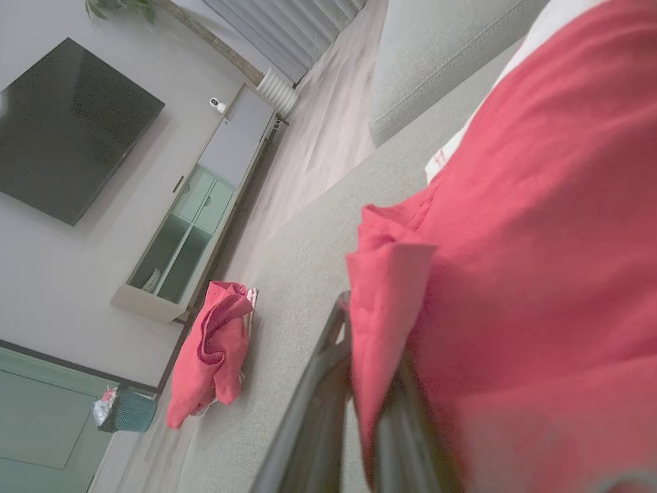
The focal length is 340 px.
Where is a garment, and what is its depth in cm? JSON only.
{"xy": [211, 355], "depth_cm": 34.4}
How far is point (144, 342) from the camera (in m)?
2.154
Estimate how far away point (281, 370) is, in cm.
32.0
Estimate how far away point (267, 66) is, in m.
3.675
